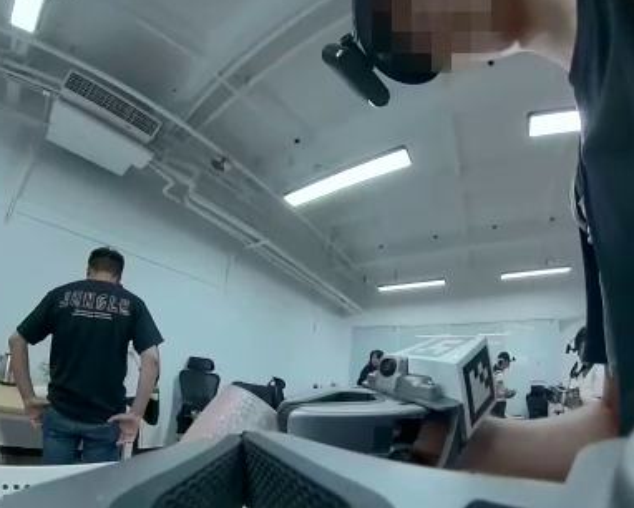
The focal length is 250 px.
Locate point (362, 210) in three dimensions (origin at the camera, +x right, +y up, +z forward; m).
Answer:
(0.758, 0.731, 4.352)

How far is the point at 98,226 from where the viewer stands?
1972 millimetres

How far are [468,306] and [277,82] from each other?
214.08 inches

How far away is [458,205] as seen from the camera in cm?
409.2

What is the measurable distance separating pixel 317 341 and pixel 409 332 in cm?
211.1

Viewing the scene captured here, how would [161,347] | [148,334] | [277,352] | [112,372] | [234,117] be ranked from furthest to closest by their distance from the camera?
[277,352] > [234,117] > [161,347] > [148,334] > [112,372]

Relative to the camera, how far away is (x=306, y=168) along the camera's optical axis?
3.468 meters

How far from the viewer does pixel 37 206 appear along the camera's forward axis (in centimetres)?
144.4

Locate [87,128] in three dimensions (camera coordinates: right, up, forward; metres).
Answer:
(-1.826, 1.220, 1.531)

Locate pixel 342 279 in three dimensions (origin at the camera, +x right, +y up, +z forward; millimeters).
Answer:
(597, -576, 5888)

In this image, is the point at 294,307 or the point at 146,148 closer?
the point at 146,148

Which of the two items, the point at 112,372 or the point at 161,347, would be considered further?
the point at 161,347

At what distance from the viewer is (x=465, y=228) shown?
4.672 m

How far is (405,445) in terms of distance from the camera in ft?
0.518

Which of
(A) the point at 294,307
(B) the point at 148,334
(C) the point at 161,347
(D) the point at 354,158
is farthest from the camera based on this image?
(A) the point at 294,307

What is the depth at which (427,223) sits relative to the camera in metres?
4.639

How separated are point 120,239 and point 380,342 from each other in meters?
5.517

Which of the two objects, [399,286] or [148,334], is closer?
[148,334]

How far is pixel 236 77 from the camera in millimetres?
2095

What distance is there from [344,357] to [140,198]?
212.22 inches

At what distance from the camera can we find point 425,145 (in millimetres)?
3109

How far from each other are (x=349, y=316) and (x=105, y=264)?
19.746ft

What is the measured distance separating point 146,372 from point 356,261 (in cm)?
518.2
